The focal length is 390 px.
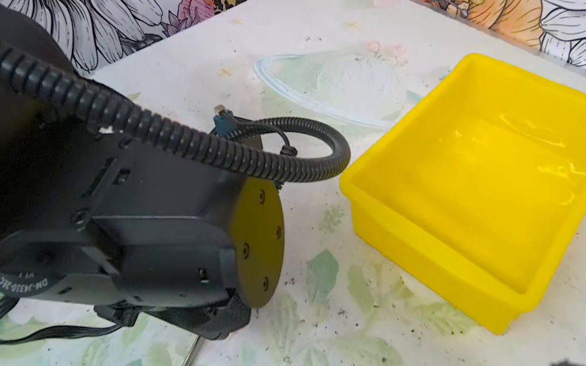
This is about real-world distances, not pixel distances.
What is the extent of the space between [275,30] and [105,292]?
559 mm

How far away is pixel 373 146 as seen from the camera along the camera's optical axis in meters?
0.359

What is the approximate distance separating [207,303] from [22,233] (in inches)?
2.89

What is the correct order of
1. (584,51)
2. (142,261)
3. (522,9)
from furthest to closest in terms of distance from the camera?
(522,9) > (584,51) > (142,261)

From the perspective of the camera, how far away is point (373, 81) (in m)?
0.545

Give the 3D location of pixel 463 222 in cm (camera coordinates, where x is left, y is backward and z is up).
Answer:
(-17.4, -37.4, -3.8)

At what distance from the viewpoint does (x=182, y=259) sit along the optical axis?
16.9 cm

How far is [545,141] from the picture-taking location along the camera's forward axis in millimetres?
396

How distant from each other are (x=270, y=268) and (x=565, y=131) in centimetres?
36.2

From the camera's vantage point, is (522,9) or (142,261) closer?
(142,261)

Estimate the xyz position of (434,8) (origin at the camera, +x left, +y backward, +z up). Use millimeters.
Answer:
(-265, -689, 300)

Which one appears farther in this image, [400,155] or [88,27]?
[88,27]

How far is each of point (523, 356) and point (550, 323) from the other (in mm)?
39

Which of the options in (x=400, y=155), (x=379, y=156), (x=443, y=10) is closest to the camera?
(x=379, y=156)

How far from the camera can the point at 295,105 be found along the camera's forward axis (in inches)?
21.11

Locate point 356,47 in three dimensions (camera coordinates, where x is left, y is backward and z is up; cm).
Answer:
(-10.4, -60.5, 19.7)

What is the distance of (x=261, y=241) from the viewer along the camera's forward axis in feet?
0.594

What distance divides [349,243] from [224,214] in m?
0.252

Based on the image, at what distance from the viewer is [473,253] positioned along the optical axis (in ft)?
1.150

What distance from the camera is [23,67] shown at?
0.116 meters

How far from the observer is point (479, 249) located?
35.3 cm

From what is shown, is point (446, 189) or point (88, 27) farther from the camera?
point (88, 27)

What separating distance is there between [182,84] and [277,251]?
0.465 meters
